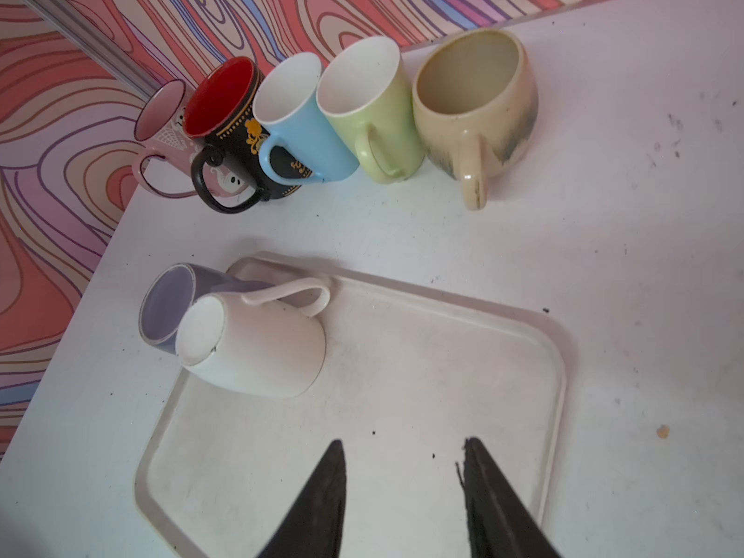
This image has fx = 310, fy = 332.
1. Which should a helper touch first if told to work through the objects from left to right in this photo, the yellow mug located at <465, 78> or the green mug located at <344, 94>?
the green mug
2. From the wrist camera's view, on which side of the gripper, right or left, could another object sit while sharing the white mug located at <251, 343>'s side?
left
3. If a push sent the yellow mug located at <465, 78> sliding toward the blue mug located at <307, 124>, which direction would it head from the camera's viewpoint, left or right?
left
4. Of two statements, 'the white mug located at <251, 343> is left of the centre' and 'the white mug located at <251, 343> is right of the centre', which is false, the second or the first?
the second
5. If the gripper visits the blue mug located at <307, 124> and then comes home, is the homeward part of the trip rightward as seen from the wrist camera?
yes
